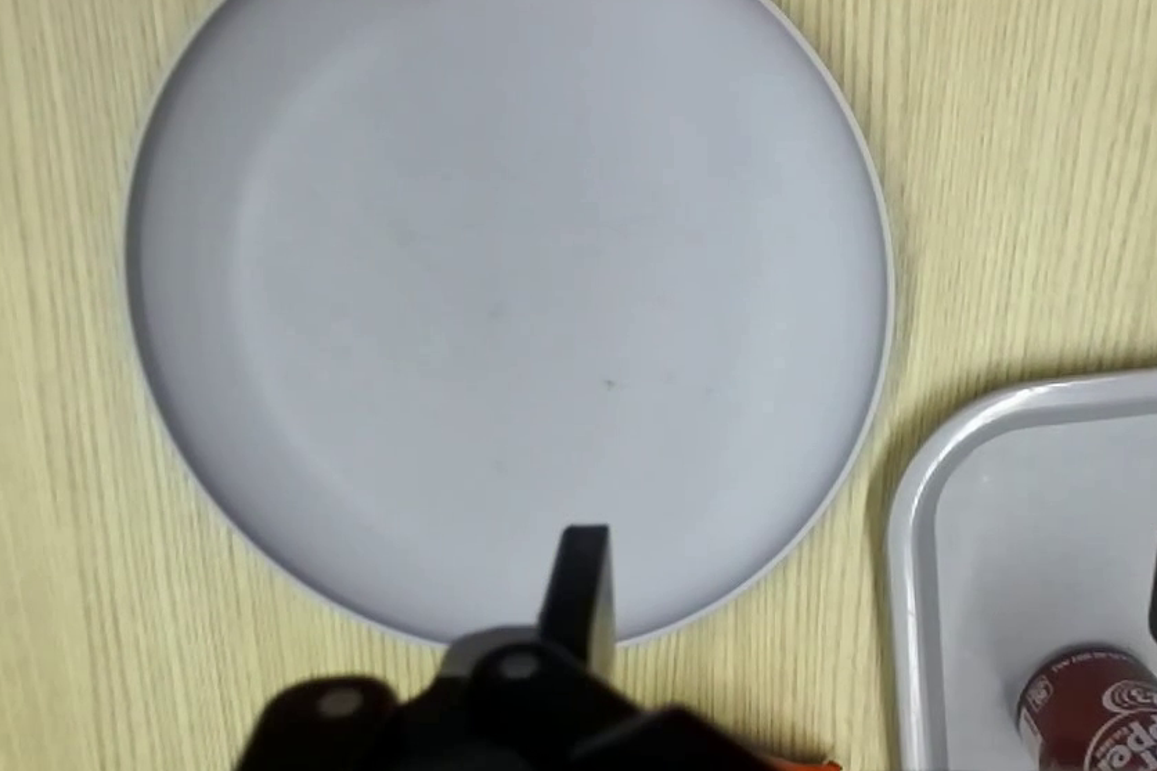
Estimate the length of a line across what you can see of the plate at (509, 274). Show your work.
Physical size ~ 26.5 cm
Opposite edges: (128, 300), (891, 300)
Apparent size = 891 - 128 = 763 px
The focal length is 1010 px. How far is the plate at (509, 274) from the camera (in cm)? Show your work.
Depth = focal length * physical size / apparent size = 1010 * 26.5 / 763 = 35.1 cm
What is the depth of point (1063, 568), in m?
0.388
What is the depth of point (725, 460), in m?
0.375
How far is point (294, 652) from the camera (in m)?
0.403
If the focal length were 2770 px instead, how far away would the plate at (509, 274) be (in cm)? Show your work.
Depth = focal length * physical size / apparent size = 2770 * 26.5 / 763 = 96.2 cm
